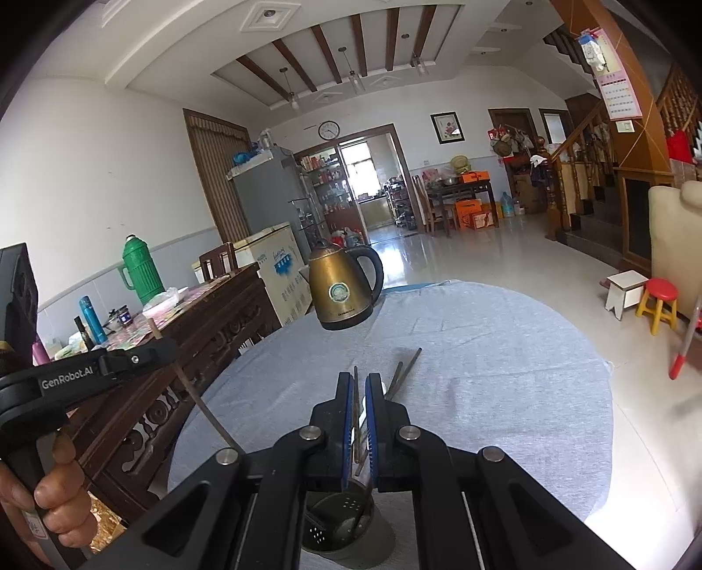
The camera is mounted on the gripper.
the spot at <355, 187> depth (from camera) - 4.61 metres
shallower of the spot at <211, 273> and the spot at <429, 331> - the spot at <429, 331>
farther one between the spot at <410, 253> and the spot at <176, 226> - the spot at <410, 253>
viewer distance to the spot at <252, 166> - 2.66 metres
distance from camera to the spot at <530, 416> - 0.30 metres
